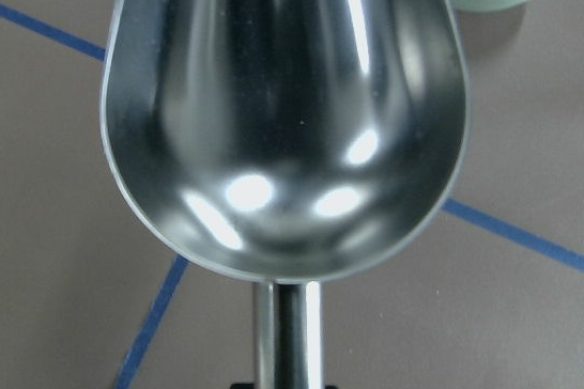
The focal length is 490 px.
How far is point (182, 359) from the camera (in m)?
0.322
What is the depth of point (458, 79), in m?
0.151
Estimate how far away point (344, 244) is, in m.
0.141
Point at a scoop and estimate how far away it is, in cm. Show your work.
Pixel: (286, 95)
Edge pixels: (105, 148), (462, 148)
Apparent span = 462 - 105 = 357 px
Actual span ≈ 10.4 cm
Distance from the camera = focal length · actual span / apparent span = 490 · 10.4 / 357 = 14.3 cm
